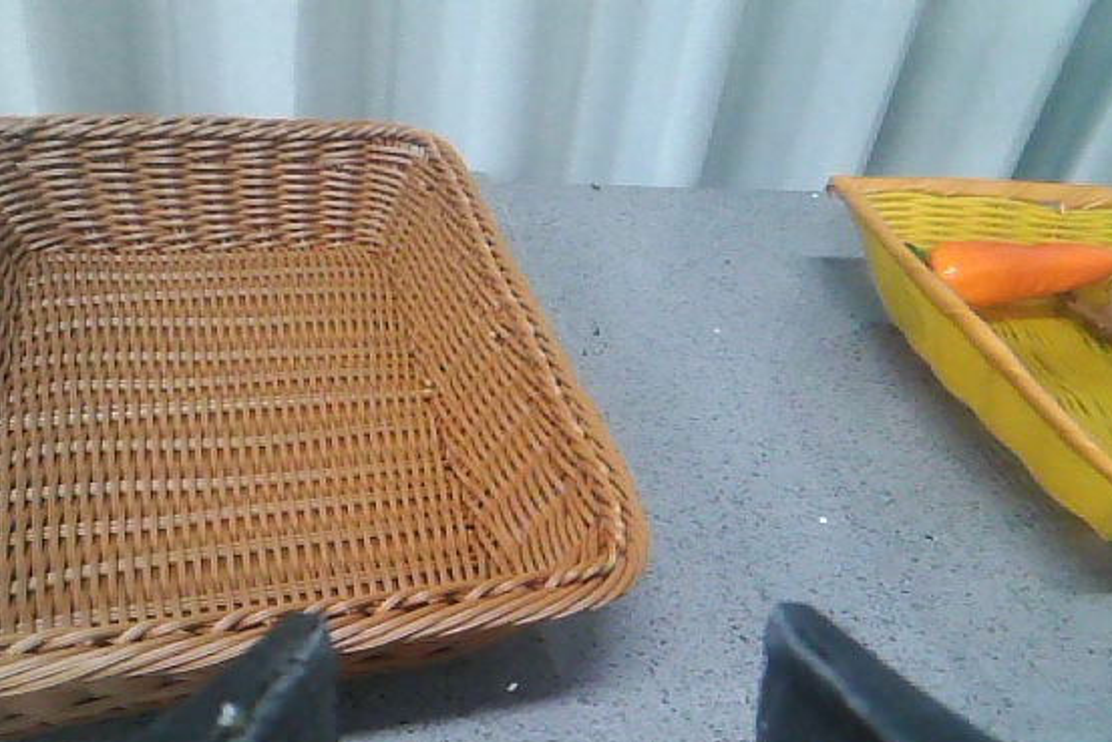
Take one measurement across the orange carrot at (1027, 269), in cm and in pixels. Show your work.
Actual span ≈ 3.0 cm
Endpoints: (1027, 244), (1027, 296)
Span in pixels = 296 − 244 = 52 px
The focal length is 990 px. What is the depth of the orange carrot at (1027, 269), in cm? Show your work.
Distance from the camera = focal length × actual span / span in pixels = 990 × 3.0 / 52 = 57.1 cm
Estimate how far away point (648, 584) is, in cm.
37.8
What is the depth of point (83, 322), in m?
0.43
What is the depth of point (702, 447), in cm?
45.1
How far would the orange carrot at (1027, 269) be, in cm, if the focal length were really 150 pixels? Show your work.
Distance from the camera = focal length × actual span / span in pixels = 150 × 3.0 / 52 = 8.7 cm
